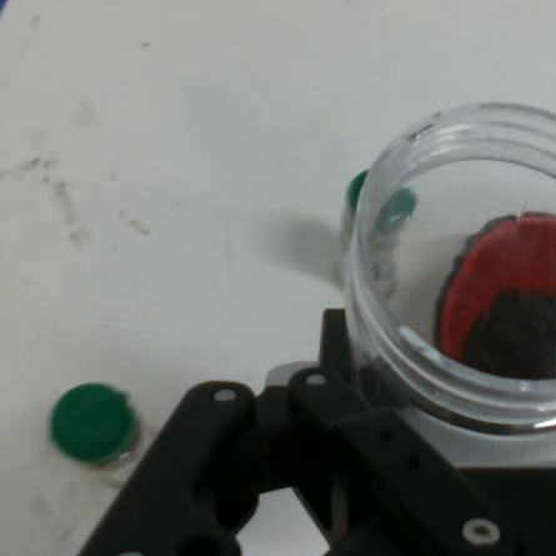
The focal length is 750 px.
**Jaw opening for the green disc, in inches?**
about 1.7 inches

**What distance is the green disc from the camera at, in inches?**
about 13.8 inches

